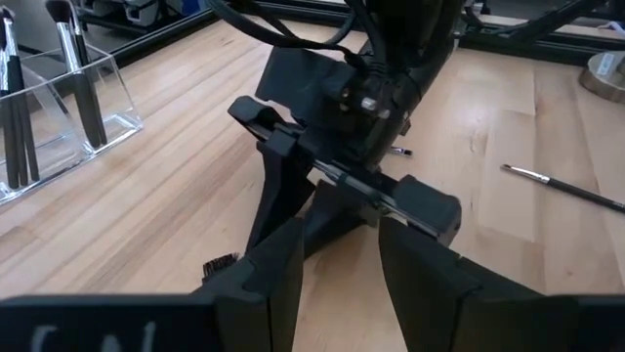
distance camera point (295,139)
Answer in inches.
7.8
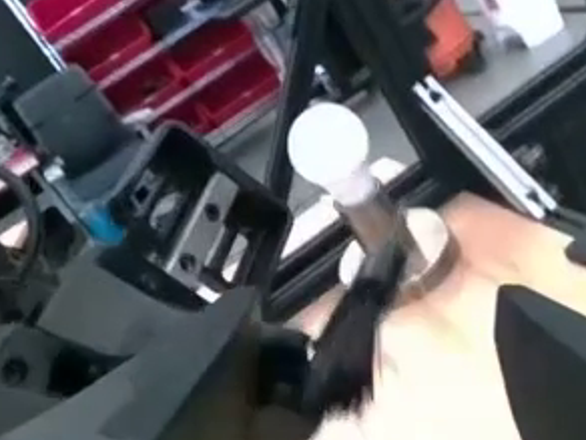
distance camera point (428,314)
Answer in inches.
18.4
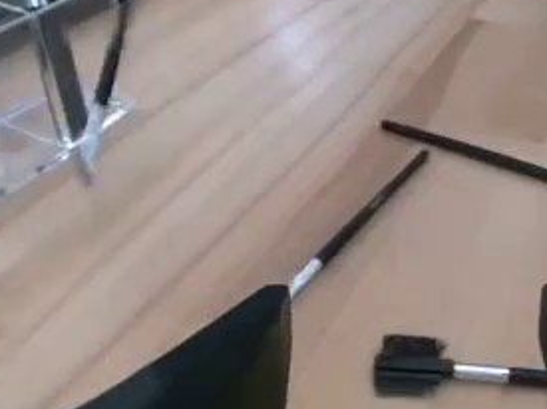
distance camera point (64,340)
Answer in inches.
10.3
